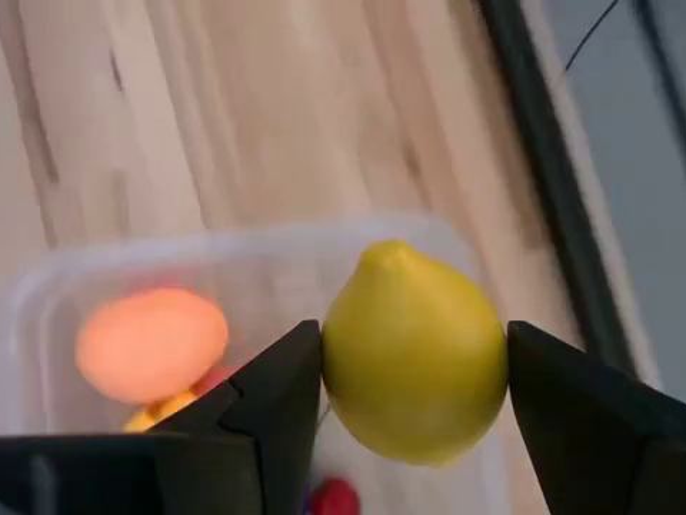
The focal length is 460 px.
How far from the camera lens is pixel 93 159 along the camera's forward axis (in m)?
0.245

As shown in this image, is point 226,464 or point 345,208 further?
point 345,208

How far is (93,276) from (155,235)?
0.035m

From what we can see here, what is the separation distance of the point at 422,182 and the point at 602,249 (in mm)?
115

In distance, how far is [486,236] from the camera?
26.3cm

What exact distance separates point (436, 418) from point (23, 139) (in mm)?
249

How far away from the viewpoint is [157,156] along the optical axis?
248 millimetres

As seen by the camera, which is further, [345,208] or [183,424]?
[345,208]

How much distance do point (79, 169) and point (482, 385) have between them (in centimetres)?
23.1

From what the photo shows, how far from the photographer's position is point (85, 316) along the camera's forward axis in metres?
0.235

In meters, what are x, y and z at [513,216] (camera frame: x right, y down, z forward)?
(0.102, -0.024, 0.267)

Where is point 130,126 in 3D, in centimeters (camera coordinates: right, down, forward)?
(-11.0, -6.8, 24.9)

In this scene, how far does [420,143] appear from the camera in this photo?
0.872 ft

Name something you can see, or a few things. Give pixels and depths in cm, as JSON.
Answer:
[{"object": "yellow lemon", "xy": [413, 309], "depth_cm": 9.5}, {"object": "red-orange round fruit", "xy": [152, 344], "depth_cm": 19.0}]

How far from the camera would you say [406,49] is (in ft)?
0.893

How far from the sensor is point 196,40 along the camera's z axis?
0.258 metres

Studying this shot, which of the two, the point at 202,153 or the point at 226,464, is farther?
the point at 202,153

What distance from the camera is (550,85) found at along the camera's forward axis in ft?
0.890
